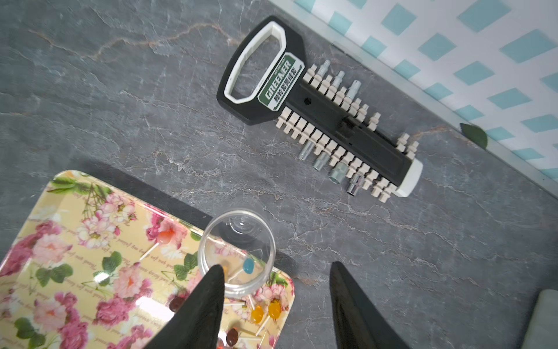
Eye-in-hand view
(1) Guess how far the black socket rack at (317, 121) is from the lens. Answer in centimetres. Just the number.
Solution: 24.9
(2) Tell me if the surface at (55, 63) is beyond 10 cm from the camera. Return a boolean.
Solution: true
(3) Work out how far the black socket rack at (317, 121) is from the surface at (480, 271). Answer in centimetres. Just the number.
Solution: 31.6
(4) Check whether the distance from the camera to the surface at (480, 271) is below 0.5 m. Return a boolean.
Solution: true
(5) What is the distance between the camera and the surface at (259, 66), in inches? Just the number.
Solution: 9.9
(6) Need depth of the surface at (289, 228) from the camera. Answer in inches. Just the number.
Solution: 10.0
